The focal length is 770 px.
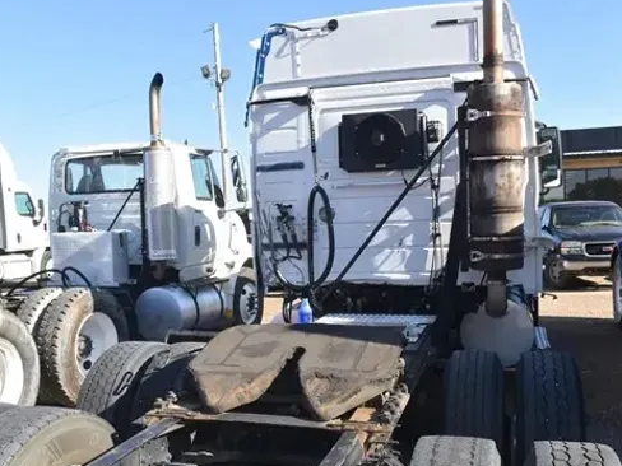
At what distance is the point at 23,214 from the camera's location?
1316 cm

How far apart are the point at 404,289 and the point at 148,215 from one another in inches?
135

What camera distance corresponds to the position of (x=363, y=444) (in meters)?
3.17

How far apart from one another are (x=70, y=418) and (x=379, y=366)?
1427 millimetres

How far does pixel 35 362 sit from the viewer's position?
5.97 m

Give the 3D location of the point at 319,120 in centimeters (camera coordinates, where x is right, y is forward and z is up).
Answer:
(7, 625, 91)

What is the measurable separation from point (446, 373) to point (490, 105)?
204 centimetres

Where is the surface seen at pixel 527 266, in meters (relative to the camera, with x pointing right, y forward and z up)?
(1.71, 6.10, -0.27)

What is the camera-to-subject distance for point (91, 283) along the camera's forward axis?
845 centimetres

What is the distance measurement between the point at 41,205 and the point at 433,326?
33.4 feet

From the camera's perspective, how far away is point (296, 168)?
20.8 ft

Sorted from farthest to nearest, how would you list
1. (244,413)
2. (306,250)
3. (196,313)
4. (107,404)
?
(196,313), (306,250), (107,404), (244,413)

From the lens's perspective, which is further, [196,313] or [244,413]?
[196,313]

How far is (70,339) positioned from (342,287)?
2.38 metres

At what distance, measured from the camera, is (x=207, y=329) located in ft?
29.0

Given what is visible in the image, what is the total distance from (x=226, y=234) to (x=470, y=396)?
6.15 metres

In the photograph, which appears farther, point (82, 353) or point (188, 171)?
point (188, 171)

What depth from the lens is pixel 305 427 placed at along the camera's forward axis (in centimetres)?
325

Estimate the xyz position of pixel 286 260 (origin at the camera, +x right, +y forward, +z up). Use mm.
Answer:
(-210, 6458, -231)

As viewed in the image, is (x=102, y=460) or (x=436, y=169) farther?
(x=436, y=169)

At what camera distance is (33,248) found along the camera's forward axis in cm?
1335

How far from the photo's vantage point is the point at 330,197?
248 inches

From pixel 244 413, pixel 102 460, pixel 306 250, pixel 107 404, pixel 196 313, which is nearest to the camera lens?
pixel 102 460
